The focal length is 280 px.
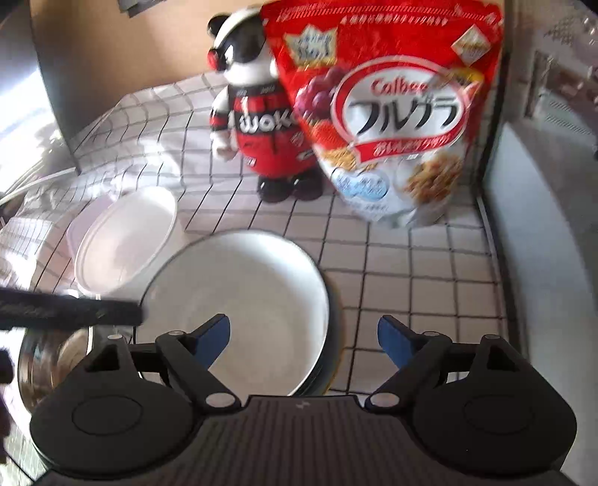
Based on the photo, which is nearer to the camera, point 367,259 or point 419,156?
point 419,156

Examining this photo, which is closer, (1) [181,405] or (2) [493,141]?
(1) [181,405]

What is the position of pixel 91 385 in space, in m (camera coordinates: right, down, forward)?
(-0.054, 0.034, 0.049)

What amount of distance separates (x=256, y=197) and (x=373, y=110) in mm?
205

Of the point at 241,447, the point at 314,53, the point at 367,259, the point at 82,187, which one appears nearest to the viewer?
the point at 241,447

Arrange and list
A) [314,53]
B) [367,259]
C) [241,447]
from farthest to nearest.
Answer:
[367,259] → [314,53] → [241,447]

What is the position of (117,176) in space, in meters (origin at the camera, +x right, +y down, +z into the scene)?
(-0.355, -0.141, 0.431)

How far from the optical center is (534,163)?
169mm

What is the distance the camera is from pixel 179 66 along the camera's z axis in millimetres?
325

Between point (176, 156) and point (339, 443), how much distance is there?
17.14 inches

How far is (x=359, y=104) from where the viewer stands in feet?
0.72

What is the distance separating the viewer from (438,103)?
8.55 inches

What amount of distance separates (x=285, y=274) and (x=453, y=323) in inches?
6.87

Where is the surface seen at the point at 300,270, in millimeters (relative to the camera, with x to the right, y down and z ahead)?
(-2, 10, 146)

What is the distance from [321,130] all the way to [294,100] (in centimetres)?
3.8

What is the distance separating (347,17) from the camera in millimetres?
166

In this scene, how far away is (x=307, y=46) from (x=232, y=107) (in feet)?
0.35

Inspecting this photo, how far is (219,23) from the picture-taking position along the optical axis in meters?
0.20

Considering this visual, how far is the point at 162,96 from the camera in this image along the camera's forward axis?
13.87 inches

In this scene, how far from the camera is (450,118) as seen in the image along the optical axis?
0.724 ft

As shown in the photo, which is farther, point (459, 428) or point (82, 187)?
point (82, 187)

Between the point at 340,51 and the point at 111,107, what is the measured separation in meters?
0.45

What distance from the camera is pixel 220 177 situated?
0.40 m
